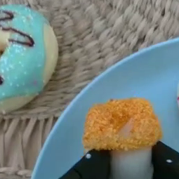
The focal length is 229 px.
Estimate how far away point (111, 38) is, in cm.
16.3
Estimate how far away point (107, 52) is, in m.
0.160
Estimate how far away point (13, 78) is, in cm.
13.8
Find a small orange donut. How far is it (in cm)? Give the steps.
Position in the image: (122, 124)
Endpoints: (84, 124), (159, 124)
Size in the image = 159 - 84 = 75 px
Physical size ≈ 3.4 cm
Distance = focal length × physical size / size in the image = 229 × 3.4 / 75 = 10.4 cm
